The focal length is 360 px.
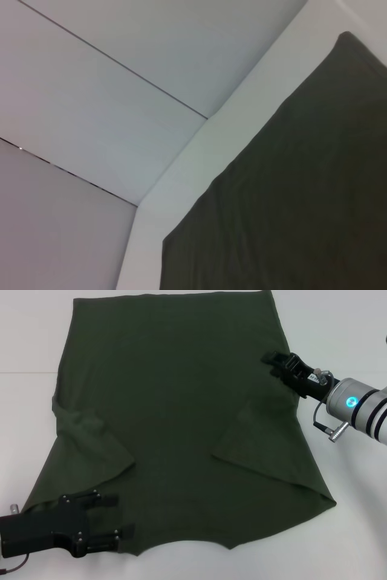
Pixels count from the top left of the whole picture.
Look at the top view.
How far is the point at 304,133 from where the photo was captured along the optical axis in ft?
1.65

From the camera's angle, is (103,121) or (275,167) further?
(103,121)

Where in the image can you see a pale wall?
(151,60)

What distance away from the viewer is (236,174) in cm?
63.0

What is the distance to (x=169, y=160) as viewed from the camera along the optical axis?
1.04 m

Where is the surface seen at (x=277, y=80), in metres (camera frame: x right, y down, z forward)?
(0.150, -0.123, 0.683)

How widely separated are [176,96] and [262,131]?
0.34m

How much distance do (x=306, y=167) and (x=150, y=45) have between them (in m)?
0.51

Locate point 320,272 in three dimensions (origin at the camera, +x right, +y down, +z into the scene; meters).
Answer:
(0.119, 0.122, 0.356)

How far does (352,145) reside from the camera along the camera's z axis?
40.4 cm

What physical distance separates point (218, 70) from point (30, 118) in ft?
1.69

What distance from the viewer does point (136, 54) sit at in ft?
2.77

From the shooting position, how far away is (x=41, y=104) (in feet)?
3.11

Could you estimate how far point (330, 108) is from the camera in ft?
1.57

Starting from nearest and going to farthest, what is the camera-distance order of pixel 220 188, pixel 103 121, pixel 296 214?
pixel 296 214 → pixel 220 188 → pixel 103 121

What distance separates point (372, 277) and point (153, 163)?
2.592ft

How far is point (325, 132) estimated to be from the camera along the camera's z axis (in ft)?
1.51
